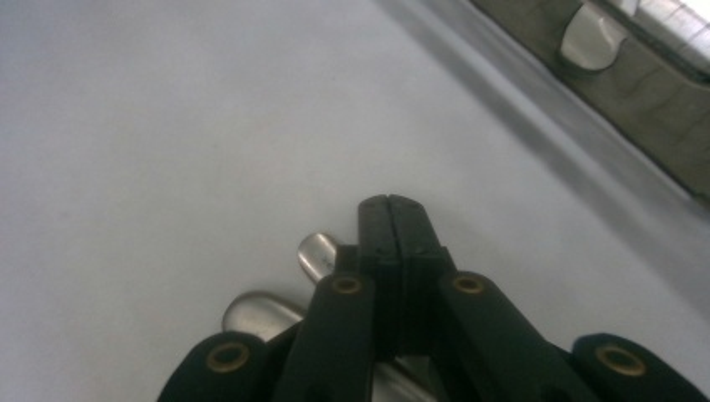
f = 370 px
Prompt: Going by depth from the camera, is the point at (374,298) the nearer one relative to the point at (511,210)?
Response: yes

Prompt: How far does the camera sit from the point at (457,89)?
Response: Roughly 0.12 metres from the viewpoint.

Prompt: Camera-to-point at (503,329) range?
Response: I'd estimate 0.06 metres.

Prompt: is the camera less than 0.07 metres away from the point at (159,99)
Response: no

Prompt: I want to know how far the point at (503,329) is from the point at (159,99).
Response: The distance is about 0.14 metres.

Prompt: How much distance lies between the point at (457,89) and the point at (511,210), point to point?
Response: Just about 0.04 metres.

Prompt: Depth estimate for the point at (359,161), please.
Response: Its depth is about 0.12 metres.

